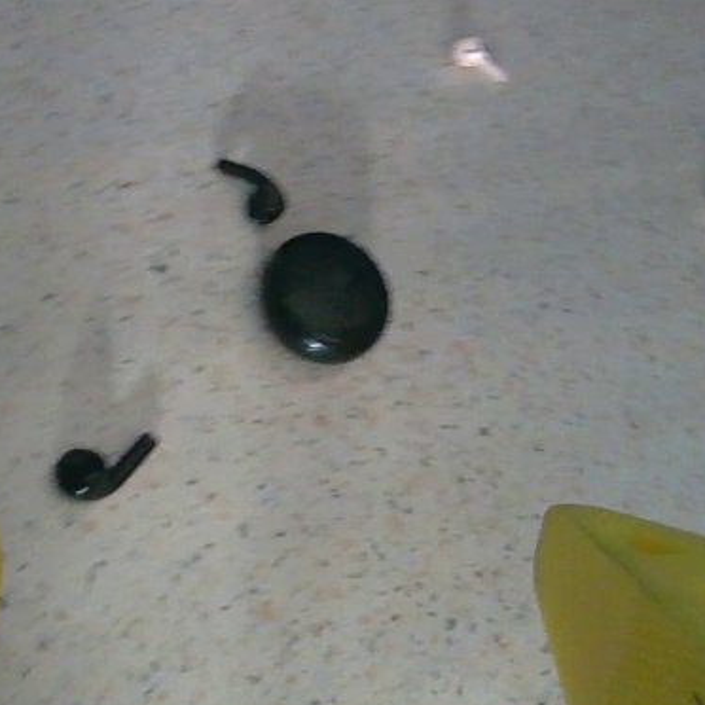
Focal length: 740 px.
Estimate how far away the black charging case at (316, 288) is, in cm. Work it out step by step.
Actual size ≈ 4.7 cm
Edge pixels: (280, 247), (369, 348)
Size in the image = sqrt((369 - 280)^2 + (348 - 247)^2) = 135 px
Depth = focal length * actual size / size in the image = 740 * 4.7 / 135 = 25.8 cm
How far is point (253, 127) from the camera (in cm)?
30.4
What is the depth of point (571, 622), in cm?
8.1
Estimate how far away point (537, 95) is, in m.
0.380
